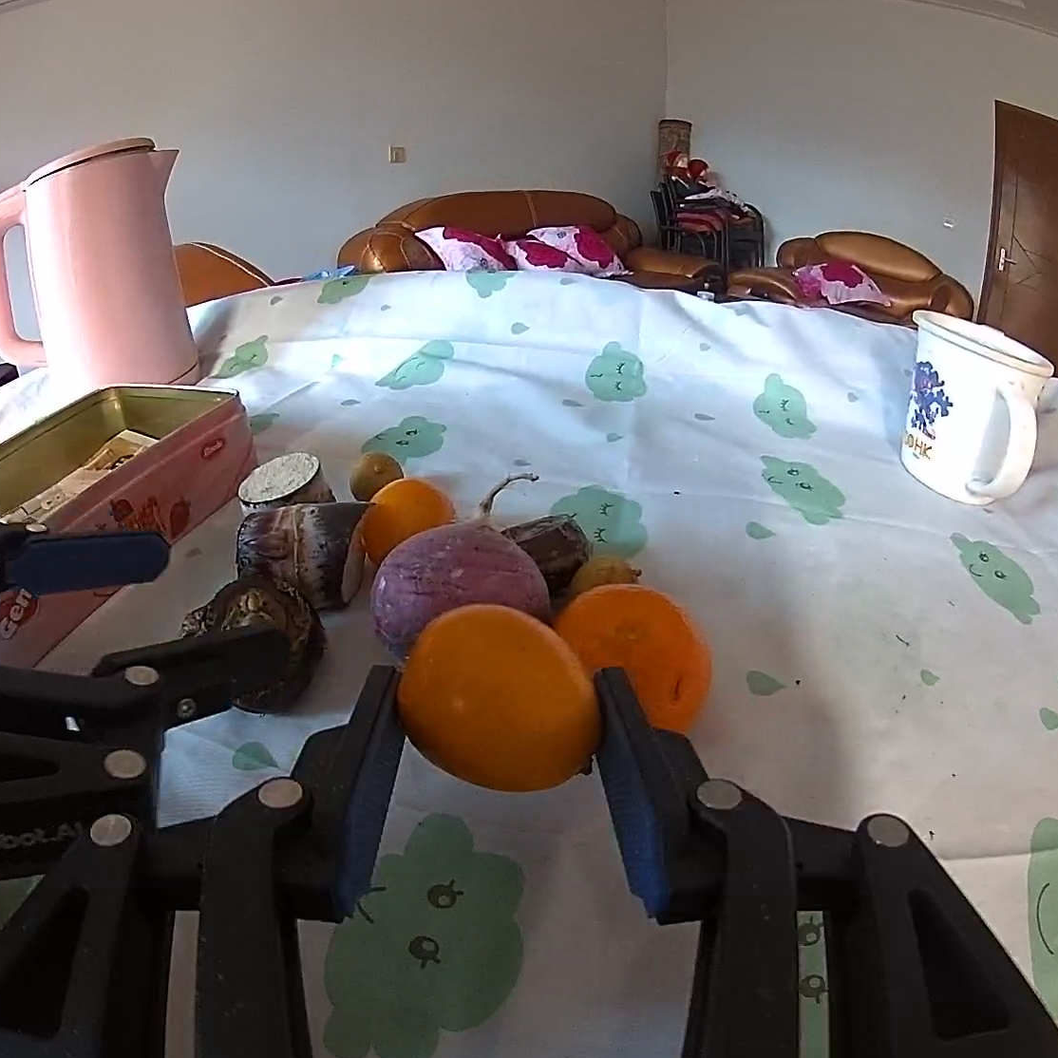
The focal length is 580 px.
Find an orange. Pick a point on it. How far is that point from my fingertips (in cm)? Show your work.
Where the fingertips would meet: at (499, 692), depth: about 12.9 cm
Orange: at (495, 698), depth: about 9.9 cm
Ahead = object depth - fingertip depth = 9.9 - 12.9 = -3.0 cm
Right of the fingertips: about -0.1 cm
Down from the fingertips: about -0.7 cm
Distance = sqrt(ahead^2 + right^2 + down^2) = sqrt((-3.0)^2 + (-0.1)^2 + (-0.7)^2) = 3.1 cm
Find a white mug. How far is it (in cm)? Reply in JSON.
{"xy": [970, 428], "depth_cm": 24.3}
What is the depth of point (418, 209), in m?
2.559
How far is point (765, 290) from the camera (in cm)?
290.6
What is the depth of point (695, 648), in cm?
14.4
